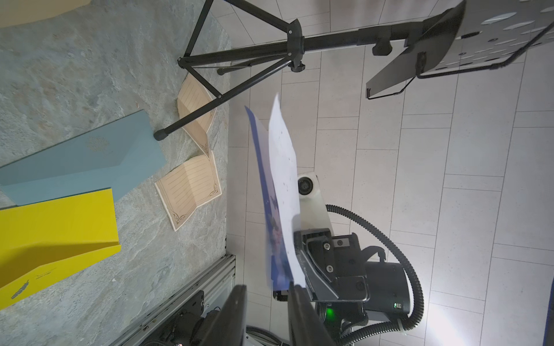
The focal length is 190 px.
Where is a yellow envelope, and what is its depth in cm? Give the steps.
Position in the image: (58, 236)
Opposite edges: (46, 201), (61, 279)
Span in the image = √((61 − 46)² + (279 − 201)²) = 79 px
Actual span ≈ 10.6 cm
Distance = focal length × actual span ÷ span in the image = 190 × 10.6 ÷ 79 = 25.5 cm
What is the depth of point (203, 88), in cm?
52.4
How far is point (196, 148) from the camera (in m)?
0.521
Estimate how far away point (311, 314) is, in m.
0.071
